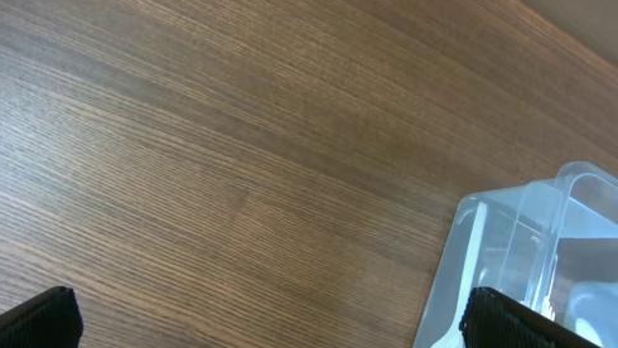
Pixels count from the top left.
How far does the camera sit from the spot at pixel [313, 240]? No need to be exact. 30 cm
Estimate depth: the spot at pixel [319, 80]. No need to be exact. 31 cm
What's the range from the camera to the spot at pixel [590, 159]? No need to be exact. 41 cm
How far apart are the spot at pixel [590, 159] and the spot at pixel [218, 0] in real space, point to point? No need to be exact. 37 cm
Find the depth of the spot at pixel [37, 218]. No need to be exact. 23 cm
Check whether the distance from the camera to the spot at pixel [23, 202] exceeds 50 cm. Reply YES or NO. NO
